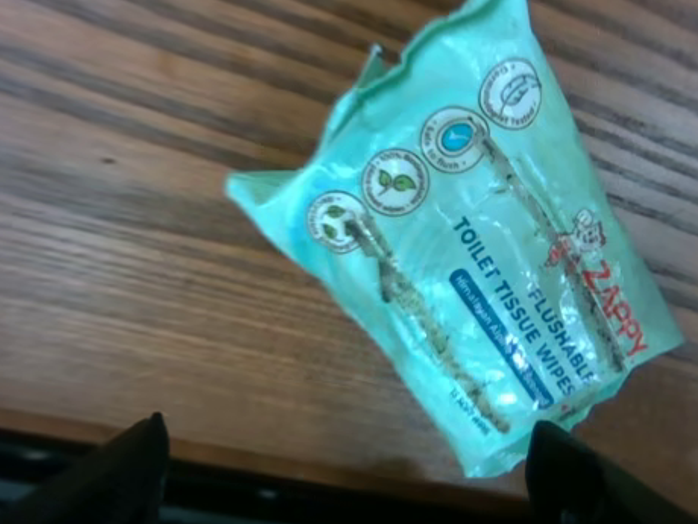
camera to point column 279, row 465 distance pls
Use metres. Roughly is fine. 0.18 m.
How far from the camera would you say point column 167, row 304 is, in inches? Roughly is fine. 6 in.
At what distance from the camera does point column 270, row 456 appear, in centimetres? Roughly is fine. 17 cm.
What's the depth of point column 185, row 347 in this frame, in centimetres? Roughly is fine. 15 cm.
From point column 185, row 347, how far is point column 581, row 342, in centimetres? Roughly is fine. 11 cm.
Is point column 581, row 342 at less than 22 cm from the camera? Yes.
